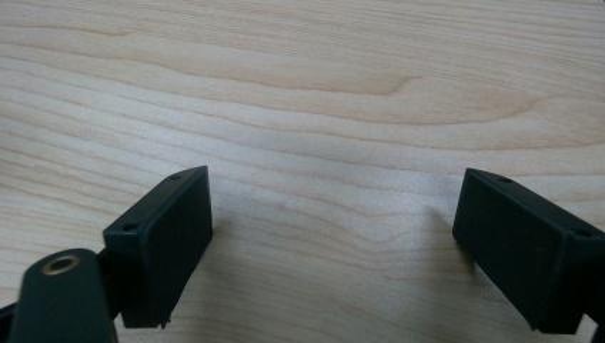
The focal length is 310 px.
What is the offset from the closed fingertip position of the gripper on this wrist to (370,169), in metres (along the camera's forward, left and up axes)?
(0.001, -0.016, 0.007)

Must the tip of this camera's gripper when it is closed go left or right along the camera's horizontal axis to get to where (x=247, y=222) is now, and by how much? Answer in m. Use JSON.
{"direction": "left", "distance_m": 0.027}

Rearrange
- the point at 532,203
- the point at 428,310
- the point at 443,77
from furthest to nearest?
the point at 443,77
the point at 428,310
the point at 532,203

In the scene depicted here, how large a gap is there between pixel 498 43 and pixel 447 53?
2.6 cm

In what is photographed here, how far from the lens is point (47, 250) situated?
0.100 meters

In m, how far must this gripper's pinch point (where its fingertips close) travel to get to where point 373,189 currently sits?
0.016

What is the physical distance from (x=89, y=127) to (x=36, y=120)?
0.023 metres

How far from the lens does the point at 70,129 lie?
121 millimetres

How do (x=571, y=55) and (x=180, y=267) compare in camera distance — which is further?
(x=571, y=55)

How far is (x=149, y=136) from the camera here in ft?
0.393

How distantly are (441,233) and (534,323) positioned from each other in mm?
40

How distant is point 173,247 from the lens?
2.68 inches

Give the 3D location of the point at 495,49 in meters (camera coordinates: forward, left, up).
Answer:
(0.141, -0.089, 0.056)

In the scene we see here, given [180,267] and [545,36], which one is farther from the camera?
[545,36]

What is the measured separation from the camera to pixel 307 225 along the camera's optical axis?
10.3cm

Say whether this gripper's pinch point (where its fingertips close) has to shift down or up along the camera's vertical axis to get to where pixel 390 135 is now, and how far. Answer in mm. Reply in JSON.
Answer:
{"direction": "up", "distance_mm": 20}

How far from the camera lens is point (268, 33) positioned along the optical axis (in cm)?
14.6

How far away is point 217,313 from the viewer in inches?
3.59

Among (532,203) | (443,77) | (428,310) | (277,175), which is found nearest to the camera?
(532,203)

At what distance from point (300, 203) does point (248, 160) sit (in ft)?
0.083

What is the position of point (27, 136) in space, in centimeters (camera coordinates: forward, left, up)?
(12.0, 10.7, 1.4)

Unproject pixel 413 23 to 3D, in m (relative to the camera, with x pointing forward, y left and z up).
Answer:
(0.149, -0.054, 0.071)

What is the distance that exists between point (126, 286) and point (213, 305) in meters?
0.037

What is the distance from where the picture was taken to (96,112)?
0.125 meters

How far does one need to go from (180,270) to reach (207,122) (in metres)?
0.067

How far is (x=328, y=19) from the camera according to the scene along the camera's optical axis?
15.1 centimetres

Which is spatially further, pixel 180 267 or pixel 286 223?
pixel 286 223
